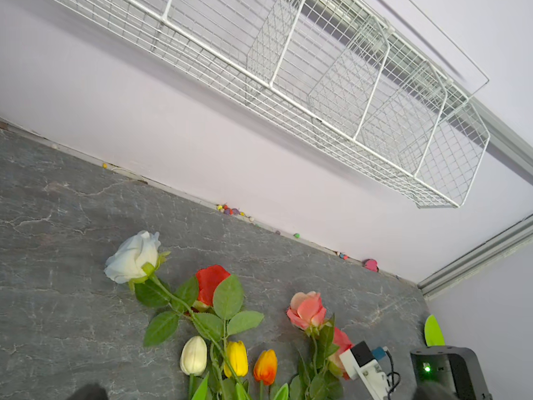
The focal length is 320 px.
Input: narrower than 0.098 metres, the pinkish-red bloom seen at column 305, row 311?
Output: yes
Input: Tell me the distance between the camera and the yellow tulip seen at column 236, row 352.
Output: ~0.446 metres
